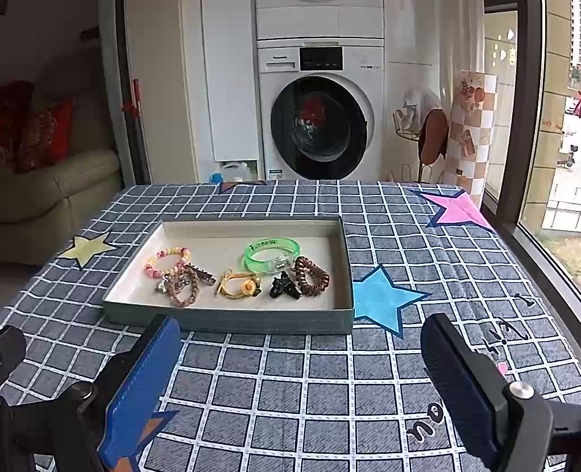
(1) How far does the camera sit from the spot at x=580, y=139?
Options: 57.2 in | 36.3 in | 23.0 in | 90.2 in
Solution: 36.3 in
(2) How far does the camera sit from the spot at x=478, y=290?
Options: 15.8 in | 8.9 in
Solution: 15.8 in
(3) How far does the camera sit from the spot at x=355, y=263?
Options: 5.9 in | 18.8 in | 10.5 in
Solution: 18.8 in
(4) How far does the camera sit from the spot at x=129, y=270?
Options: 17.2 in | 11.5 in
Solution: 17.2 in
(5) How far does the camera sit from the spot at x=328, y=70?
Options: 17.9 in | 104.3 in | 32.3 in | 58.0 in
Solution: 58.0 in
